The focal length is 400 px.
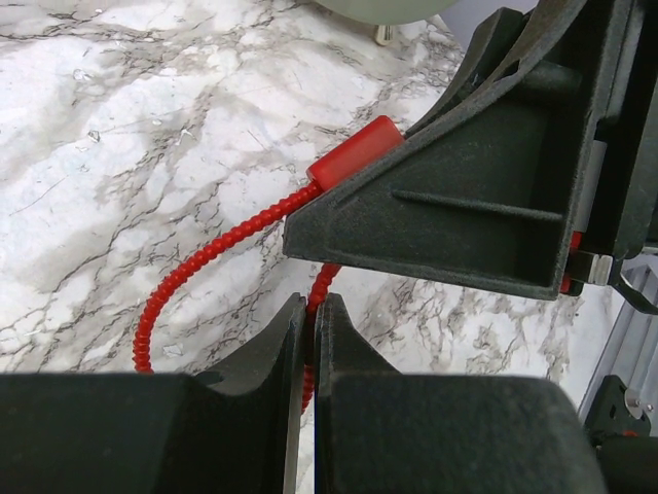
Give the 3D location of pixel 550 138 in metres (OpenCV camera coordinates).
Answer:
(0.065, -0.034, 0.120)

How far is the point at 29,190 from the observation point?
226mm

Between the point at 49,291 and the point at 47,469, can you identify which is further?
the point at 49,291

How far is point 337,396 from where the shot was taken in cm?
3.2

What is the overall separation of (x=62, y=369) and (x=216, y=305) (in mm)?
87

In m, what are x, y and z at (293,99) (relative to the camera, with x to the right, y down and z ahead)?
(-0.034, -0.132, 0.347)

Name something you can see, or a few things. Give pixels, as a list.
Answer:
- red coiled cable (221, 240)

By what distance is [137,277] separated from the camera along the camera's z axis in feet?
0.783

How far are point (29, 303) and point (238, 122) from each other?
183 millimetres

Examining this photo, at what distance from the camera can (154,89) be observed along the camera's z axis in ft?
0.937

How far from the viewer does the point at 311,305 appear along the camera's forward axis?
0.131m

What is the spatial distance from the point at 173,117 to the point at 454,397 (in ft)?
0.987

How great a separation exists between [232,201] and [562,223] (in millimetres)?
222

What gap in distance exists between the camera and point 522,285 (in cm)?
11.5

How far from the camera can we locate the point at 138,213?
0.251 meters

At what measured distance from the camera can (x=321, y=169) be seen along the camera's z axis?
0.127m

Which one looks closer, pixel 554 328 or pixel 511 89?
pixel 511 89

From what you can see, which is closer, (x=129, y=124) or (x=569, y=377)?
(x=129, y=124)
